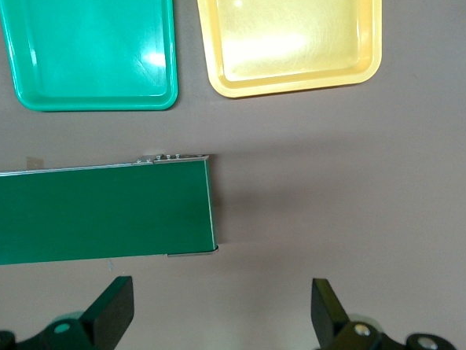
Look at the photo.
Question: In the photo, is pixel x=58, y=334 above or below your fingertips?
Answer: Below.

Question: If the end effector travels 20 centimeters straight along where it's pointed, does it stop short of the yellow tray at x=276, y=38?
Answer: Yes.

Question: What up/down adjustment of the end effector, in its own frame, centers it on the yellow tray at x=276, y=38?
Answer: Up 23.6 centimeters.

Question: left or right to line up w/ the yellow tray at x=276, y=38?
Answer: right

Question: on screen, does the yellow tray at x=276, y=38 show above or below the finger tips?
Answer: Above.

